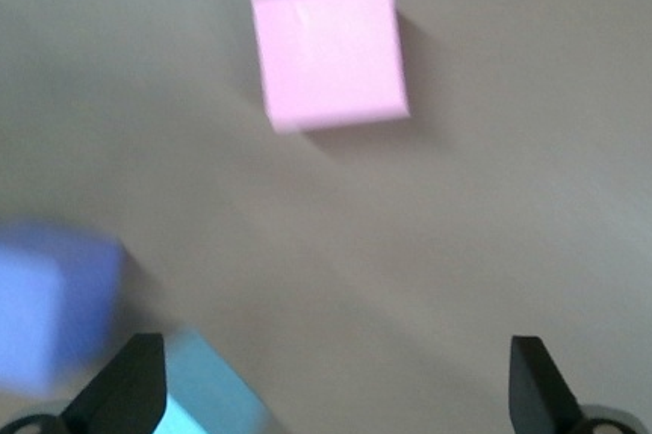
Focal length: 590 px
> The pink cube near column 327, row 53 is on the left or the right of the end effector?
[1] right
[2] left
2
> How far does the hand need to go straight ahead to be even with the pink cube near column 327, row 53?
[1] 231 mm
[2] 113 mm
2
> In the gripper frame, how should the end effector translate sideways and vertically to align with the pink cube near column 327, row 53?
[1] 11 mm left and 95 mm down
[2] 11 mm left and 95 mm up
2
